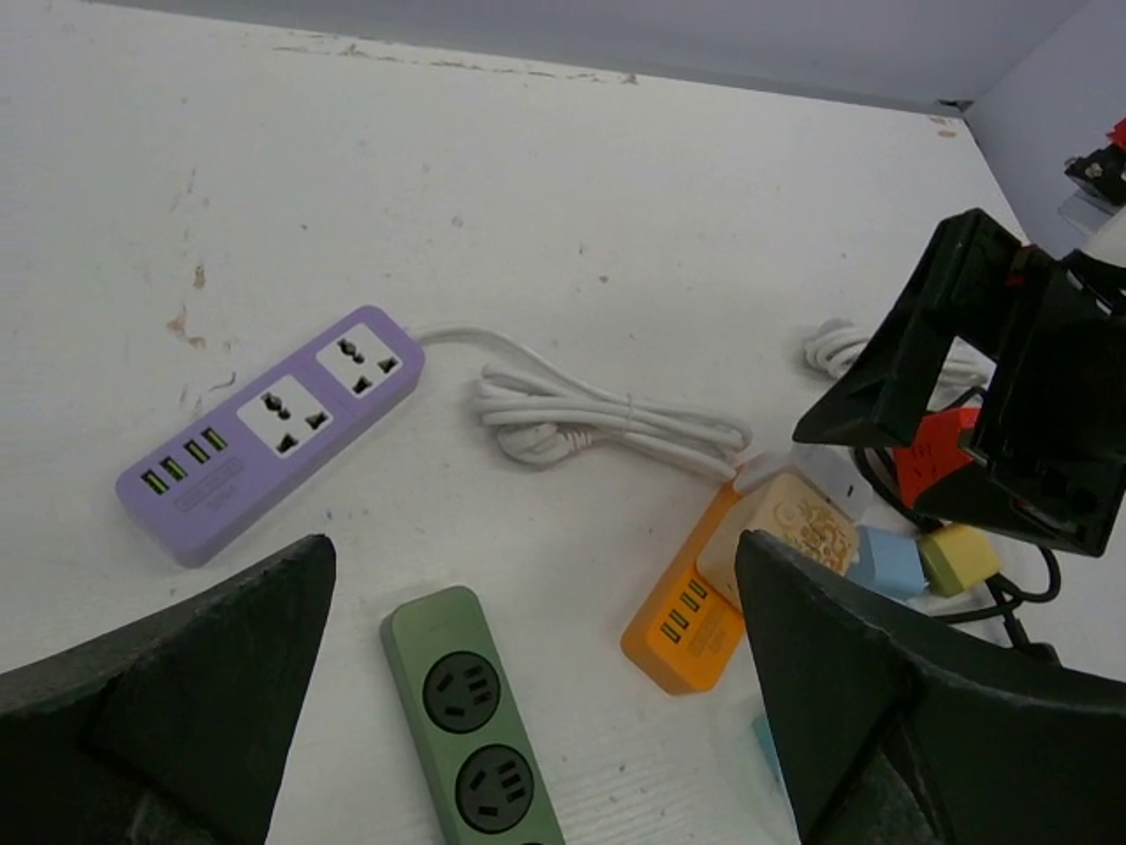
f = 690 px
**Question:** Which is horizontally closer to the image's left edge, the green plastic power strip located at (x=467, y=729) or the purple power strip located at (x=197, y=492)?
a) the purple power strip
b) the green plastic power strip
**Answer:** a

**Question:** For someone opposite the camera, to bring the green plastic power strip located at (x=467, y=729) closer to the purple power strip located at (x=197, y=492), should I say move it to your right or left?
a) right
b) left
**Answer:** a

